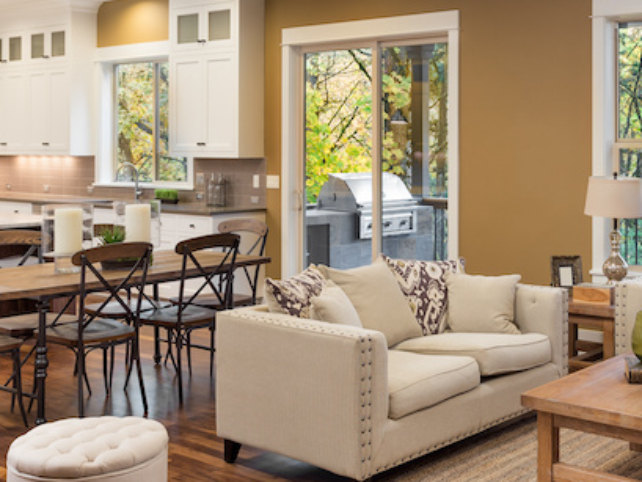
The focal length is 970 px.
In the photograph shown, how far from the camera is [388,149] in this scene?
7.31 m

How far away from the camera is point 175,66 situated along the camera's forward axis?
8367 mm

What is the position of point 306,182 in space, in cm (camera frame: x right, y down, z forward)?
(-10, -47, 783)

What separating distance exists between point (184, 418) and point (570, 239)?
276cm

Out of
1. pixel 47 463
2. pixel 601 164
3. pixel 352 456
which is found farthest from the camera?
pixel 601 164

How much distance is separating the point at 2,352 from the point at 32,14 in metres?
5.88

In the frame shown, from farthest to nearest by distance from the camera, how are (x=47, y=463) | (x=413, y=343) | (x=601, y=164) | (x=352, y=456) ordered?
(x=601, y=164) → (x=413, y=343) → (x=352, y=456) → (x=47, y=463)

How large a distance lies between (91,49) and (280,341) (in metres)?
6.39

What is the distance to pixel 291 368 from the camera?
3.80 m

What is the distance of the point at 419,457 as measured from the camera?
3.97 m

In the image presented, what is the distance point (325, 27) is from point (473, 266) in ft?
7.27

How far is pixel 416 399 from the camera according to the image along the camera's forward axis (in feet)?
12.5

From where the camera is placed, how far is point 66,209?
5.21 meters

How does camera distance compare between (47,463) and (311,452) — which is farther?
(311,452)

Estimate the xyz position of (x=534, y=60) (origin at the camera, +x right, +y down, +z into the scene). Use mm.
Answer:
(1415, -1194, 6275)

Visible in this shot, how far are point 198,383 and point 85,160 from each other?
4614mm

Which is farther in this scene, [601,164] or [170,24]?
[170,24]

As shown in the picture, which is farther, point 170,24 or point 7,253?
point 170,24

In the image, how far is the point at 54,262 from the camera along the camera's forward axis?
539cm

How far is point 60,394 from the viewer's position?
5.44 m

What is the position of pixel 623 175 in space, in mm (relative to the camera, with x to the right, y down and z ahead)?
(1948, -423, 6049)

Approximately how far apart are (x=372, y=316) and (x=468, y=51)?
2.90 m

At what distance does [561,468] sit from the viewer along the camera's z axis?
11.5 ft
